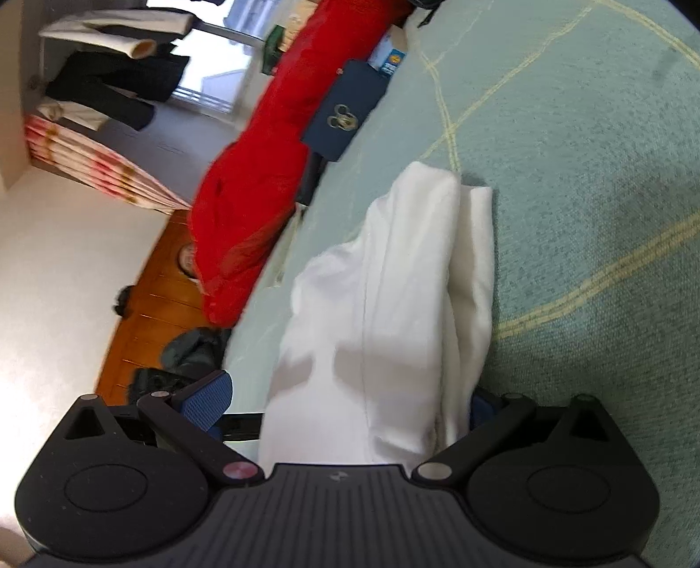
Q: In this image, which is closer: the red garment located at (248,172) or the spot at (256,415)?
A: the spot at (256,415)
Q: Depth estimate for the navy box located at (346,115), please.
A: 487 mm
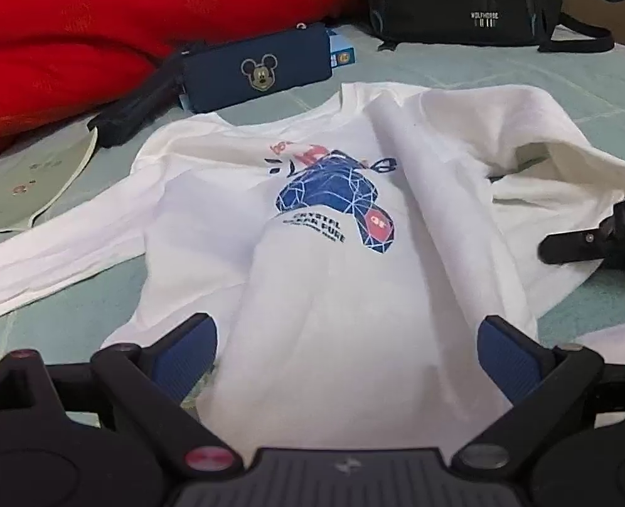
Q: In this image, which is closer: the red quilt located at (39,51) or the spot at (552,321)?
A: the spot at (552,321)
Q: Depth estimate for the spot at (138,39), please.
A: 625 mm
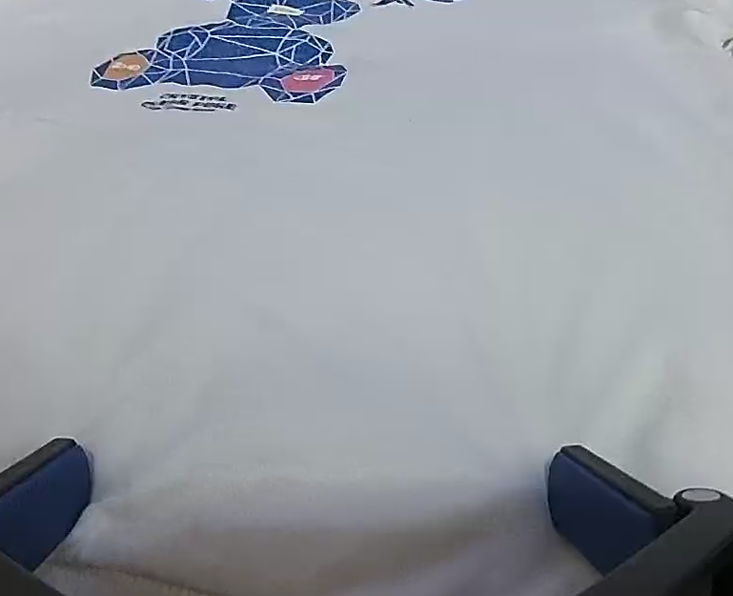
Q: In this image, which is closer: the spot at (309,342) or the white long-sleeved shirt located at (309,225)?
A: the spot at (309,342)
Q: Depth estimate for the spot at (405,479), please.
A: 137 mm
